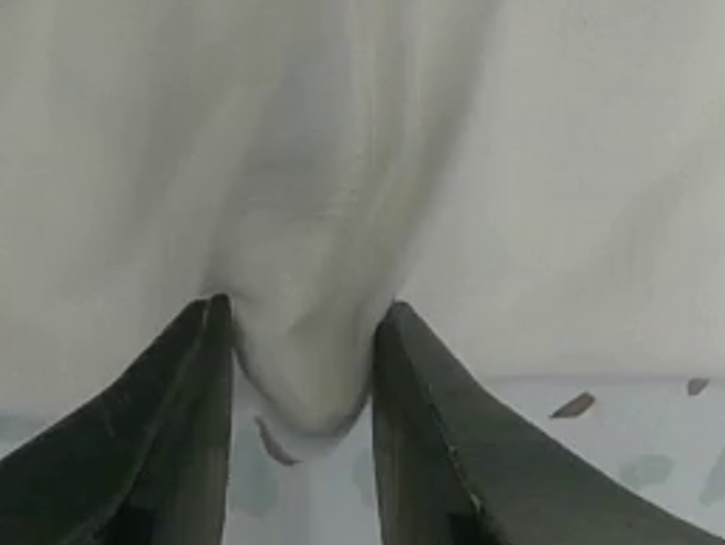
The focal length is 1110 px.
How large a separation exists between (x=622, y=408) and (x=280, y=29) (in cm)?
10.2

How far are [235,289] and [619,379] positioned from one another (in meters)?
0.078

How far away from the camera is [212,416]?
13.0 cm

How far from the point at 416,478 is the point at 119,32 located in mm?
104

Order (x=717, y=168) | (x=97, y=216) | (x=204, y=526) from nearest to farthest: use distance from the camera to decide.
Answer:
(x=204, y=526) → (x=97, y=216) → (x=717, y=168)

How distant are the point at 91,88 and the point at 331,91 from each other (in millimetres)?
38

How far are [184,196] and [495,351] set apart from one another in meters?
0.061

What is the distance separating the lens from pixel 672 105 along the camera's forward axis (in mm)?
195

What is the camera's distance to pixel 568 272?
19.6 cm

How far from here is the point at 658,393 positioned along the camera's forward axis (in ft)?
0.725

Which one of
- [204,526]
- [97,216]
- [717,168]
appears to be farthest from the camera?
[717,168]

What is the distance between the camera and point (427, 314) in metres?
0.191

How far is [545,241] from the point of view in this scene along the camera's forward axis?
0.635 ft

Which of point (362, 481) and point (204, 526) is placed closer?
point (204, 526)

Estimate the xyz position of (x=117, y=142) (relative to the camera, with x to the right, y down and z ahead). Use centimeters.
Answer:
(-4.0, -2.1, 17.7)

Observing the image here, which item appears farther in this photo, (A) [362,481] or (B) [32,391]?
(A) [362,481]

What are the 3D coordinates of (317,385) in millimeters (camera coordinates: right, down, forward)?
(-8, 18, 185)

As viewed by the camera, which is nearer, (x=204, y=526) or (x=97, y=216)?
(x=204, y=526)

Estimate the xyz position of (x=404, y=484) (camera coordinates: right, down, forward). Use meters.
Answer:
(0.004, 0.020, 0.106)

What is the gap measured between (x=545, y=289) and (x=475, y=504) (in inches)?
4.60

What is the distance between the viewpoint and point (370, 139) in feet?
0.569

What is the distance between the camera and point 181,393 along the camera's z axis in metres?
0.108

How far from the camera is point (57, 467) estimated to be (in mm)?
89
